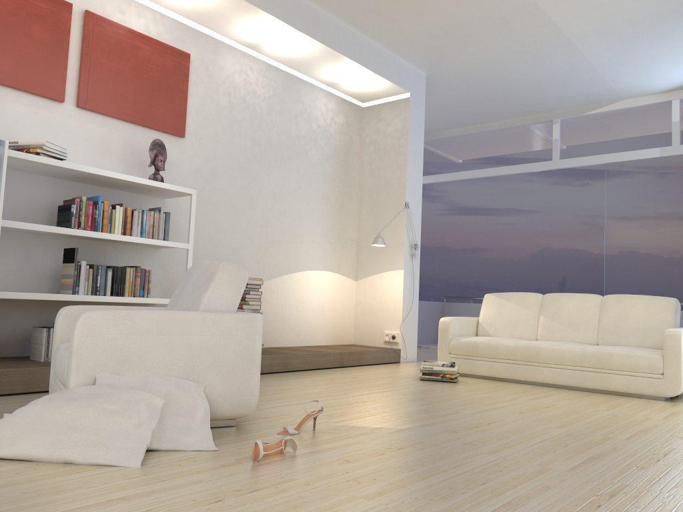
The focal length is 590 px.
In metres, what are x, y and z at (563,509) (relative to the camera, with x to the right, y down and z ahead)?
(0.73, 0.84, 1.96)

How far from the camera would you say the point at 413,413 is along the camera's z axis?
3631 millimetres

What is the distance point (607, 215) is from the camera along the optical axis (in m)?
8.05

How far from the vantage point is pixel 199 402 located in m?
2.72

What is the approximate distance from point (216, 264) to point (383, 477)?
144 cm

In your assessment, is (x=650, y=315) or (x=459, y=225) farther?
(x=459, y=225)

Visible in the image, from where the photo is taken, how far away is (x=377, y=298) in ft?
23.5

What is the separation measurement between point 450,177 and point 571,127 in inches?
77.1

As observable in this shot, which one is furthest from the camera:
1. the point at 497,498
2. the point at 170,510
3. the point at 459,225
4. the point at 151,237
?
the point at 459,225

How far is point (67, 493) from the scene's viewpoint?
6.22ft

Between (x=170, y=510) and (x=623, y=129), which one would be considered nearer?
(x=170, y=510)

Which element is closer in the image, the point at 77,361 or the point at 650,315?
the point at 77,361

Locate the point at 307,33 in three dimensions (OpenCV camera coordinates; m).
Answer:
(-0.33, -2.17, 5.75)

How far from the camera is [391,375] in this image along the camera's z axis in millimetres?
5570

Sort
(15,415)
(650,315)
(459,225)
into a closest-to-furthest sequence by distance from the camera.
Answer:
(15,415), (650,315), (459,225)

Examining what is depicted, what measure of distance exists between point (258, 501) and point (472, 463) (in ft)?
3.35

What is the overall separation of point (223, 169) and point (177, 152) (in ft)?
1.77

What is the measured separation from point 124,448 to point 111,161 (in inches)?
127

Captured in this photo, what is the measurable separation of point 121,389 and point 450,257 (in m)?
11.4

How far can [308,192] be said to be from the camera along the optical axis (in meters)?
6.76

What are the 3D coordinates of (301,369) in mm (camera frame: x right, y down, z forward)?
(-381, 1074, 5584)

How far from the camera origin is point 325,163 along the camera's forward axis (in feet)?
22.9

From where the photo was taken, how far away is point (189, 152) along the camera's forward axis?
5510mm
